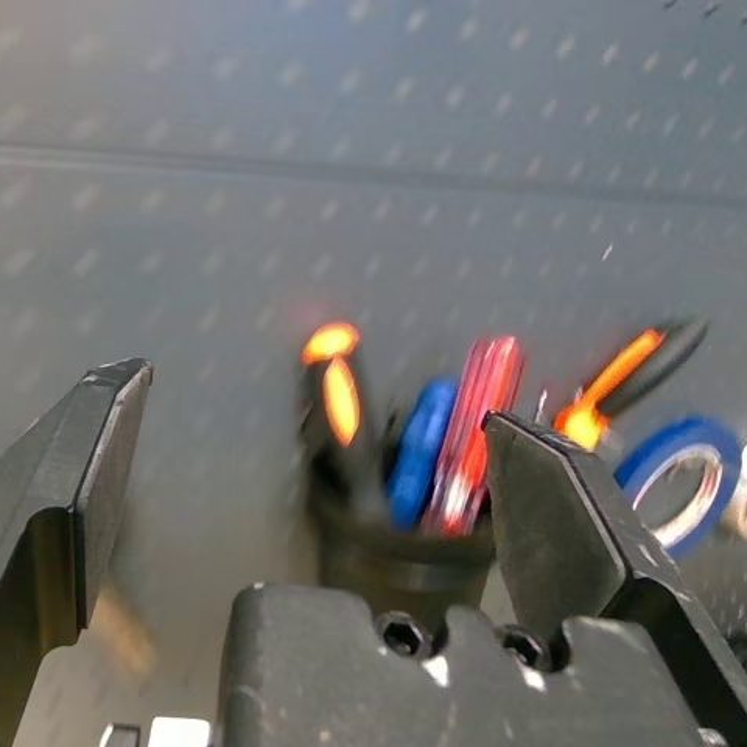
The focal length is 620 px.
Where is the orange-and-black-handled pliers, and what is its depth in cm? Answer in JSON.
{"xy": [655, 354], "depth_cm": 32.4}
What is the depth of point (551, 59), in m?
0.252
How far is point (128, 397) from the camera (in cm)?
10.9
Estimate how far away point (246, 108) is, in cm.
22.5
